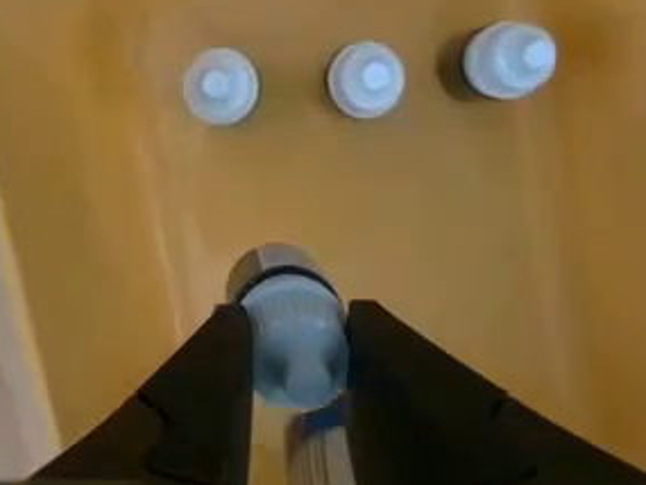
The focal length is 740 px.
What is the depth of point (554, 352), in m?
0.210
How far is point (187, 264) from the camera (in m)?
0.210
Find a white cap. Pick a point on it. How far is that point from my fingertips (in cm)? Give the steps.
Where the fingertips would meet: at (303, 335), depth ≈ 11.0 cm
White cap: at (508, 62), depth ≈ 16.3 cm
Forward = object depth - fingertip depth = 16.3 - 11.0 = 5.3 cm
Right of the fingertips ≈ 5.1 cm
Down from the fingertips ≈ -5.1 cm
Straight-line distance = √(forward² + right² + down²) = √(5.3² + 5.1² + (-5.1)²) = 9.0 cm
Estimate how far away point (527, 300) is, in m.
0.209
